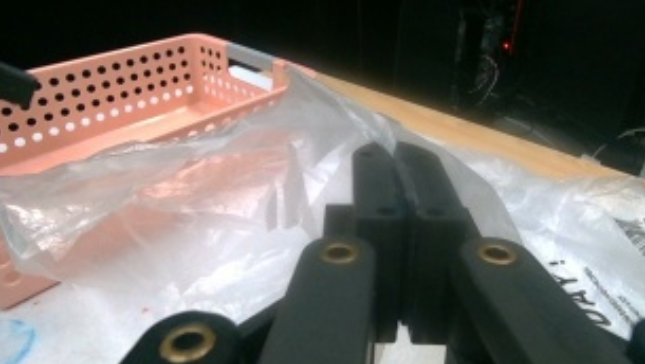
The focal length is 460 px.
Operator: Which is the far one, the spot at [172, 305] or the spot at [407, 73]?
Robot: the spot at [407, 73]
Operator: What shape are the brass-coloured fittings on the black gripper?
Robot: Round, like rings
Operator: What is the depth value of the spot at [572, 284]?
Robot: 29.0 cm
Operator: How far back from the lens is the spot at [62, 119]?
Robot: 46.8 cm
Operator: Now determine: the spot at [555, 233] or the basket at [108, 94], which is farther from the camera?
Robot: the basket at [108, 94]
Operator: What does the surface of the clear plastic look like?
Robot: It is wrinkled and shiny, with creases that catch the light.
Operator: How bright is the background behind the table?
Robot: Very dark, almost black
